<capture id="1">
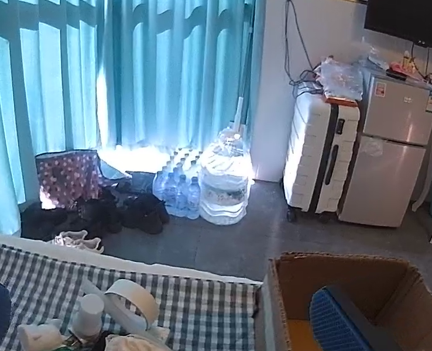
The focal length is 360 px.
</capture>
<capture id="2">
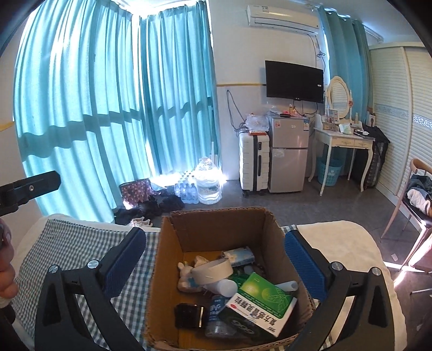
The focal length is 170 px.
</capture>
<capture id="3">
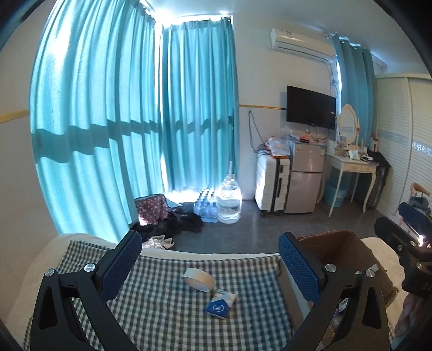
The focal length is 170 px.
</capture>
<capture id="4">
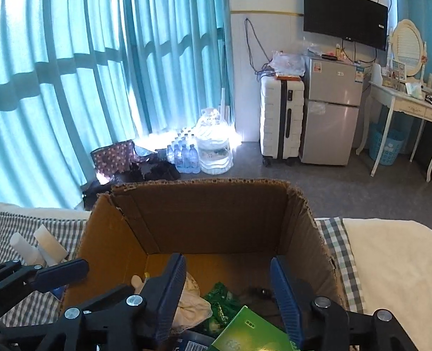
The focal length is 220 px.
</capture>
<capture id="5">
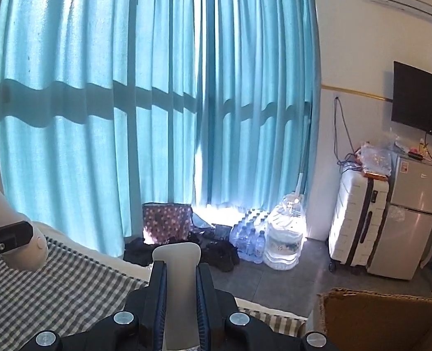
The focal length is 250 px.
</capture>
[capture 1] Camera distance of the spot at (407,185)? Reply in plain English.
It's roughly 5.7 ft from the lens.

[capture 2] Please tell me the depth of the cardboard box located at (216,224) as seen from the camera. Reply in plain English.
I'd estimate 1.2 ft.

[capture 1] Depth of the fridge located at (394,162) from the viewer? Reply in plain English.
Somewhere near 5.5 ft.

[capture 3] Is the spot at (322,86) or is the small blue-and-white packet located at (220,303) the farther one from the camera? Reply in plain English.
The spot at (322,86) is more distant.

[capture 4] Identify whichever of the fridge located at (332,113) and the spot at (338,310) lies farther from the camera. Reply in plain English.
The more distant is the fridge located at (332,113).

